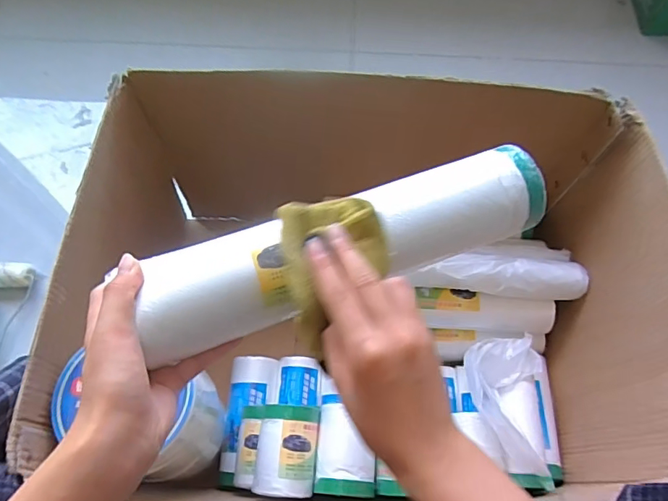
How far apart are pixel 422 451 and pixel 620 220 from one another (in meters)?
0.443

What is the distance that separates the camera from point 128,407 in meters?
0.265

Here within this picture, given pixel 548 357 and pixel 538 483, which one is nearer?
pixel 538 483

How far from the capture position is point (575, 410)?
637 millimetres

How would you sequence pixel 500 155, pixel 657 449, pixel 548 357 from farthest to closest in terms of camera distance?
pixel 548 357 → pixel 657 449 → pixel 500 155

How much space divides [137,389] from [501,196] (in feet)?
0.903

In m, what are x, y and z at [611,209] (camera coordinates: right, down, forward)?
(0.337, -0.050, 0.582)

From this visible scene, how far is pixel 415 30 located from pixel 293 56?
298 millimetres

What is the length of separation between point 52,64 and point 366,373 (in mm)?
1055

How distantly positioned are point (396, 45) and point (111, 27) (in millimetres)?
750

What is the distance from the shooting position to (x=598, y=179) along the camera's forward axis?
603 mm

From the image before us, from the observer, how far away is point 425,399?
275 millimetres

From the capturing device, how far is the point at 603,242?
0.601 m

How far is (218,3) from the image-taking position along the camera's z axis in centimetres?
122.7

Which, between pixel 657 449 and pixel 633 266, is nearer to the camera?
pixel 657 449

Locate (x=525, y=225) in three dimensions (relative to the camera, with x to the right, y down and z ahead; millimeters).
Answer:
(151, -20, 378)

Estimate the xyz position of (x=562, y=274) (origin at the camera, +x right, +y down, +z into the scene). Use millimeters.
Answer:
(302, 32, 633)

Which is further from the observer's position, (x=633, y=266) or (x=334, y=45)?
(x=334, y=45)

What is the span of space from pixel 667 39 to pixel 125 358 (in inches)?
51.32

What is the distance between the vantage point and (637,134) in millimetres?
530

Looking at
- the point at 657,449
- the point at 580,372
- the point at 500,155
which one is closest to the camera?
the point at 500,155

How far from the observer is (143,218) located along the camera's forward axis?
0.635 metres

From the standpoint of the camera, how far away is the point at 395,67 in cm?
101.6
